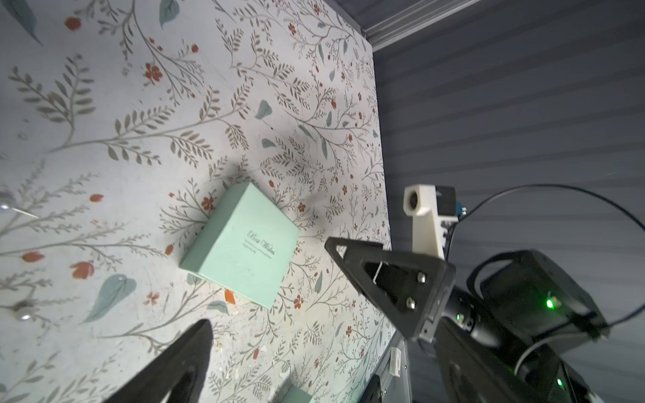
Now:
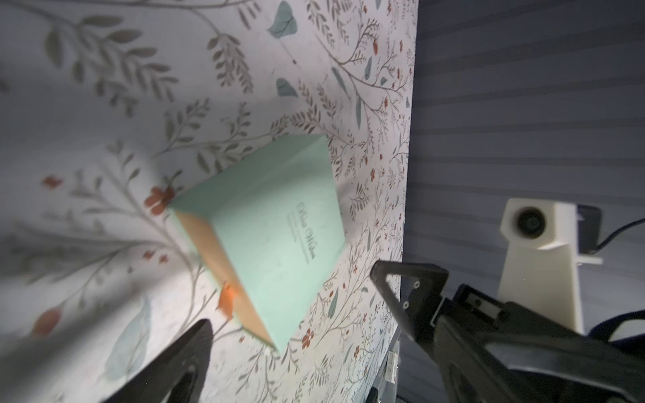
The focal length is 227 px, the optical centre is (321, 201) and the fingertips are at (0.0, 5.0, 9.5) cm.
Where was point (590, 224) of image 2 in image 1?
[448, 197]
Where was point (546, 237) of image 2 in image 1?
[418, 206]
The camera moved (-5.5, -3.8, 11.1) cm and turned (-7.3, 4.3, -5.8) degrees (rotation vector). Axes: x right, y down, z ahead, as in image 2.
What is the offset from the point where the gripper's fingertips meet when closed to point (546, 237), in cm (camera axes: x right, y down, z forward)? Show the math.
In image 1: (418, 206)
Lens distortion: small
Without the rotation = (418, 206) rotated by (7.3, -4.3, 5.8) degrees = (399, 186)
Disparity in x = 399 - 546 = -147 px
Pixels from centre = 399 - 321 = 78 px
Depth = (focal length · move right - pixels from centre · move ahead) / disparity = (227 · (-5.5) - 78 · 11.1) / (-147) = (-1248.5 - 865.8) / (-147) = -2114.3 / (-147) = 14.4 cm
Right of the camera ≈ 14.3 cm
Down from the camera ≈ 2.1 cm
Offset = (right, down, depth) - fingertips = (14.3, 2.1, 14.4) - (0.0, 5.0, 9.5) = (14.3, -2.9, 4.9) cm
Between the fingers? no
